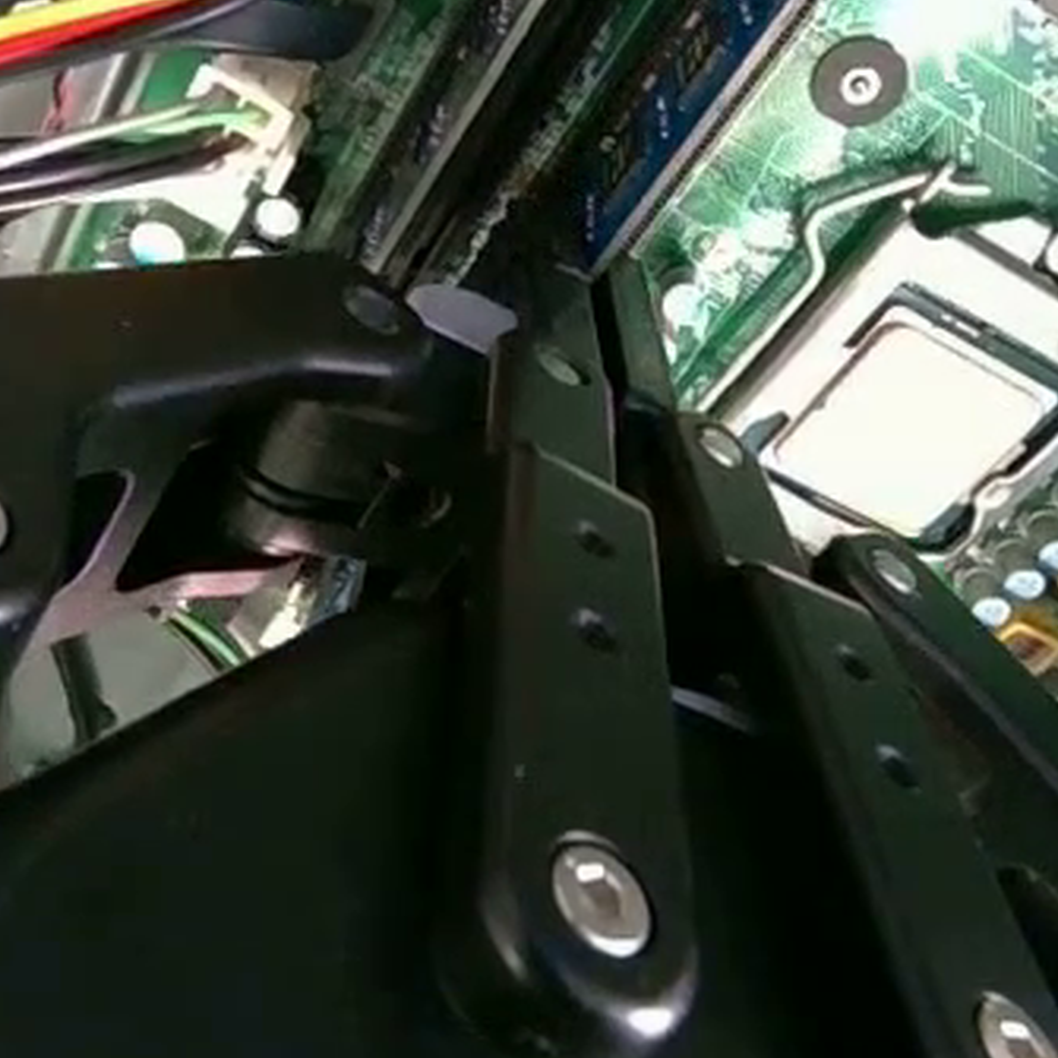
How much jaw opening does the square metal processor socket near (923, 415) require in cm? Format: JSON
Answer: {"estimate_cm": 3.2}
